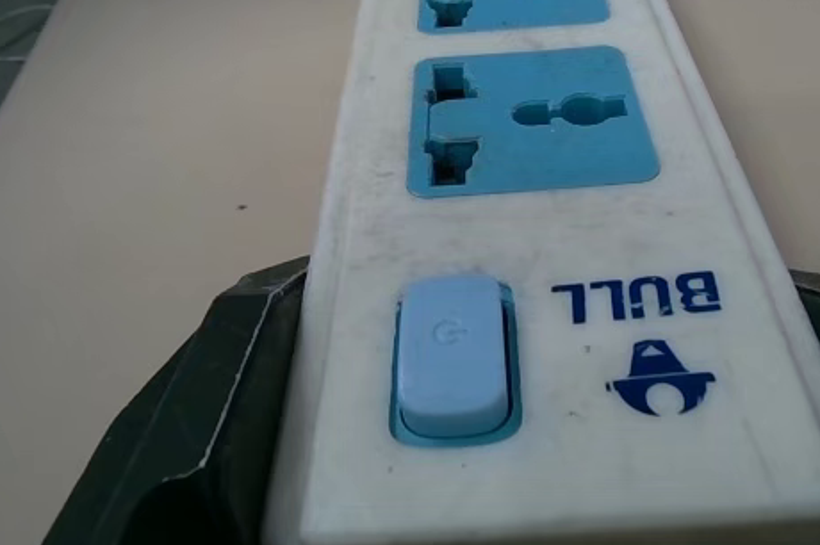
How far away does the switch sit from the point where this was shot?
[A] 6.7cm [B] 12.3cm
[A]
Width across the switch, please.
1.0cm
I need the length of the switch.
1.6cm
